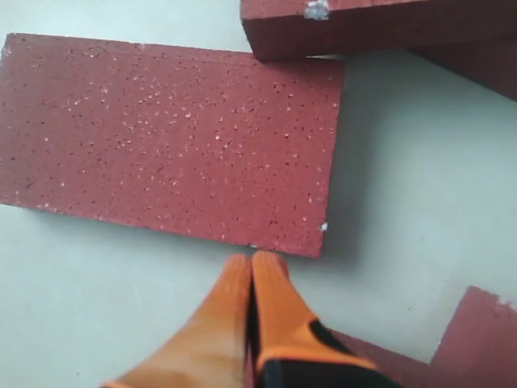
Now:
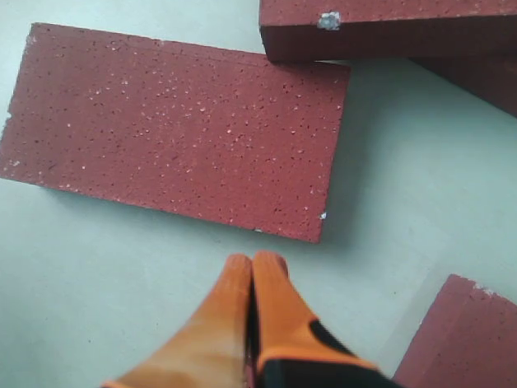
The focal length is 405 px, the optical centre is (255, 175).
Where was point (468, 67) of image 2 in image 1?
[476, 56]
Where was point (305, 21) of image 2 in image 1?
[290, 11]
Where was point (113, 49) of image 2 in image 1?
[91, 56]
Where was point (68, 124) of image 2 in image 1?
[46, 138]
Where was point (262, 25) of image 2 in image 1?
[244, 19]
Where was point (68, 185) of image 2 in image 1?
[47, 205]
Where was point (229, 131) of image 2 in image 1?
[217, 137]
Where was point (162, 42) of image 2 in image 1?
[143, 46]
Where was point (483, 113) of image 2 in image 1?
[496, 106]
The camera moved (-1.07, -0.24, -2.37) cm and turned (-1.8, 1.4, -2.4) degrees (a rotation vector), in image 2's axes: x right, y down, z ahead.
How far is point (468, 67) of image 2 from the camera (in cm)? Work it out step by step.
Match in image 1: (476, 56)
Lens distortion: small
Corrected for the turn = (476, 56) rotated by (1.8, -1.4, 2.4) degrees = (470, 53)
Disparity in y = 53 - 67 = -14 px
Pixels from centre = 53 - 175 = -122 px
Depth = (focal length * move down - pixels from centre * move ahead) / disparity = (405 * (-0.24) - (-122) * (-2.37)) / (-14) = (-97.2 - 289.14) / (-14) = -386.34 / (-14) = 27.6 cm
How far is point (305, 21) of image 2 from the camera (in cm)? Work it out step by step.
Match in image 1: (290, 11)
Lens distortion: small
Corrected for the turn = (290, 11) rotated by (1.8, -1.4, 2.4) degrees = (288, -2)
Disparity in y = -2 - 21 = -23 px
Pixels from centre = -2 - 175 = -177 px
Depth = (focal length * move down - pixels from centre * move ahead) / disparity = (405 * (-0.24) - (-177) * (-2.37)) / (-23) = (-97.2 - 419.49) / (-23) = -516.69 / (-23) = 22.5 cm
